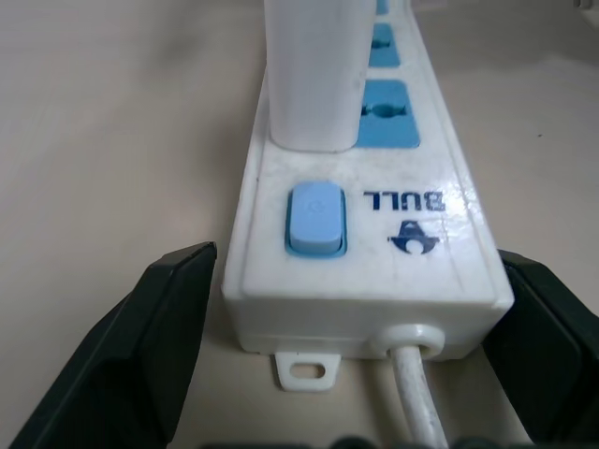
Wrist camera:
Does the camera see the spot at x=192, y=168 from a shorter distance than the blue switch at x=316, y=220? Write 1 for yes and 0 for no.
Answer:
0
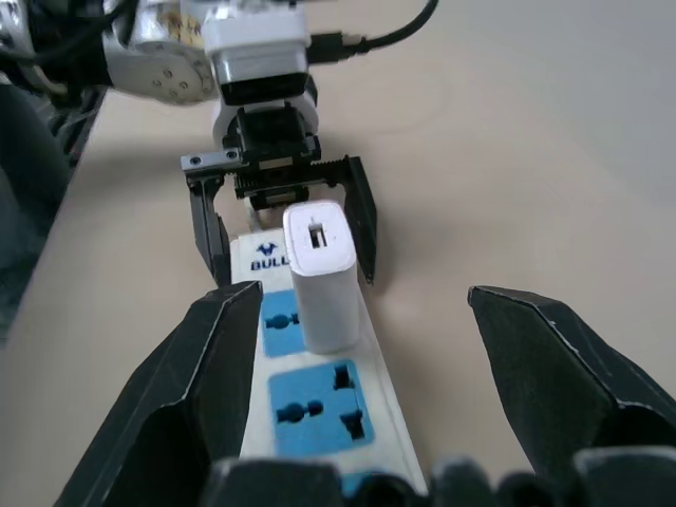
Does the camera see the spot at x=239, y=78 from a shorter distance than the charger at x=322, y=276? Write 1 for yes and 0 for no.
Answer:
0
